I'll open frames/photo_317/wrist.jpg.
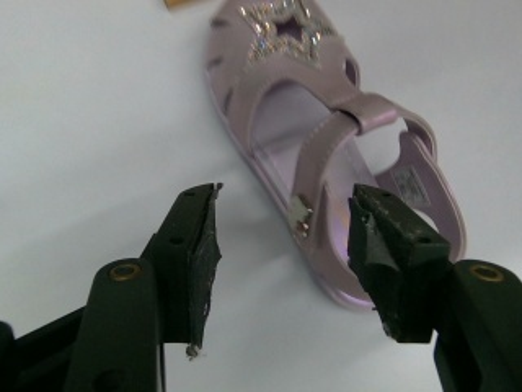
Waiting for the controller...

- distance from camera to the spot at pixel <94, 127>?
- 19.7 centimeters
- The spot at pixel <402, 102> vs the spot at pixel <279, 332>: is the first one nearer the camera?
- no
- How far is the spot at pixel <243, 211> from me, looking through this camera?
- 19.6 centimeters
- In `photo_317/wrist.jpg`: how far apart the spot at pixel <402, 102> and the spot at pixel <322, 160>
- 11.0 centimeters
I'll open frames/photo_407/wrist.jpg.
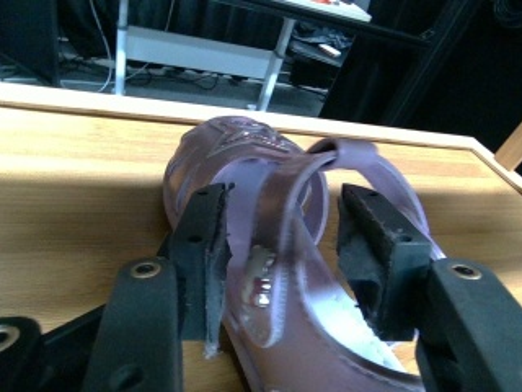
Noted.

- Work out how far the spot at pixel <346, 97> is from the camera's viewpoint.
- 176.8 centimeters
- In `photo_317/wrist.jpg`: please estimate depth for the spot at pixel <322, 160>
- 14.3 centimeters
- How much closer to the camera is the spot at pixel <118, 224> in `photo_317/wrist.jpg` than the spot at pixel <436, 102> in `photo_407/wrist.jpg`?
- 107.4 centimeters
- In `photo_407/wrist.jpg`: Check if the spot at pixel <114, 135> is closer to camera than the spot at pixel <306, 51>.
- yes
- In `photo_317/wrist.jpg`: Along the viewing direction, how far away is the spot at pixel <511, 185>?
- 21.7 centimeters
